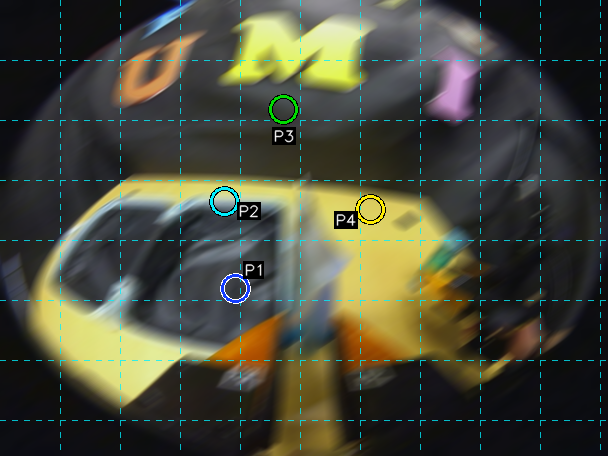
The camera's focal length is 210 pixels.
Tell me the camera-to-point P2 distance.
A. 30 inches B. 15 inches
B. 15 inches
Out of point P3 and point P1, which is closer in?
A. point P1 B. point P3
A. point P1
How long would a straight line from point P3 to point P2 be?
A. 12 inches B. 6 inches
A. 12 inches
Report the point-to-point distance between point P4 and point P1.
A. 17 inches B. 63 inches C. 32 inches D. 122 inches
A. 17 inches
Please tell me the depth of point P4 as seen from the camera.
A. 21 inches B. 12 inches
A. 21 inches
